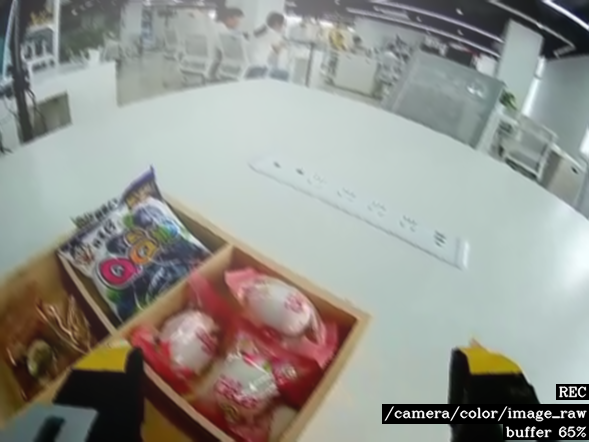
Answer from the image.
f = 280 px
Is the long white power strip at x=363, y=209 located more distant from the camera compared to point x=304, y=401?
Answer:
Yes.
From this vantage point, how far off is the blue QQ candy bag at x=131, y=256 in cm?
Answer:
Approx. 16.3 centimeters.
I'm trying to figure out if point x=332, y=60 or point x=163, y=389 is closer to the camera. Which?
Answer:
Point x=163, y=389.
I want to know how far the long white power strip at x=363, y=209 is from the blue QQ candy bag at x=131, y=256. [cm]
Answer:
Approx. 25.5 centimeters.
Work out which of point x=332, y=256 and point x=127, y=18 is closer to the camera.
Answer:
Point x=332, y=256.
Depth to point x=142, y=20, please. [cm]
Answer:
Approx. 392.1 centimeters.
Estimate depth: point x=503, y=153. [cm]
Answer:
Approx. 214.4 centimeters.
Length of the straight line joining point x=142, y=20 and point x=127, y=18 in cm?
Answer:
Approx. 33.5 centimeters.
